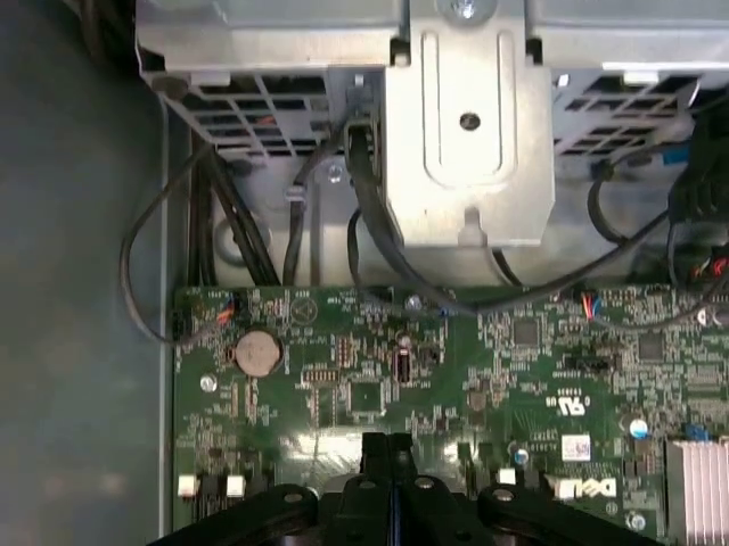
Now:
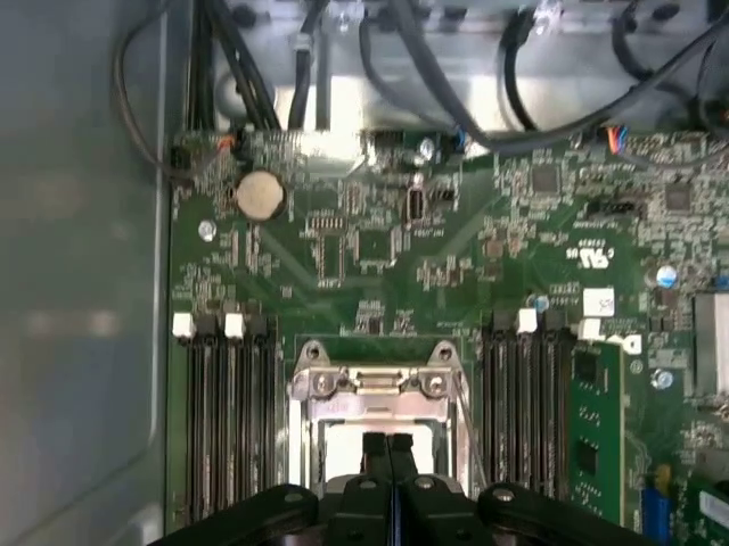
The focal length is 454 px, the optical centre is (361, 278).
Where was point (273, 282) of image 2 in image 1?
[271, 431]
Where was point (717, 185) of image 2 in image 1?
[686, 336]
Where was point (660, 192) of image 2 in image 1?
[633, 342]
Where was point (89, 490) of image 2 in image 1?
out of view
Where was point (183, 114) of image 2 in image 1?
[184, 261]
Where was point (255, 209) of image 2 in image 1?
[253, 367]
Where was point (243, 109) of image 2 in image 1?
[240, 256]
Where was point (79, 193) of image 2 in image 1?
[91, 408]
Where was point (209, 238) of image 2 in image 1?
[210, 390]
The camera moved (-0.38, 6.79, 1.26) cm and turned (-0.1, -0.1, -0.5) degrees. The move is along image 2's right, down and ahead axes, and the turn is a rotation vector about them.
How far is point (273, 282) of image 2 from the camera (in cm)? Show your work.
In image 1: (271, 431)
Lens distortion: small
With the camera's turn undone = (271, 431) rotated by (0.1, 0.1, 0.5) degrees = (271, 429)
Shift in y = 429 - 282 = 147 px
Pixels from centre = 429 - 278 = 151 px
Depth = (focal length * move down - pixels from centre * move ahead) / shift = (454 * 6.79 - 151 * 1.26) / 147 = (3082.66 - 190.26) / 147 = 2892.4 / 147 = 19.7 cm
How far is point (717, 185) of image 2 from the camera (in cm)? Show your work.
In image 1: (686, 336)
Lens distortion: small
With the camera's turn undone = (686, 336) rotated by (0.1, 0.1, 0.5) degrees = (687, 338)
Shift in y = 338 - 185 = 153 px
Pixels from centre = 338 - 278 = 60 px
Depth = (focal length * move down - pixels from centre * move ahead) / shift = (454 * 6.79 - 60 * 1.26) / 153 = (3082.66 - 75.6) / 153 = 3007.06 / 153 = 19.7 cm
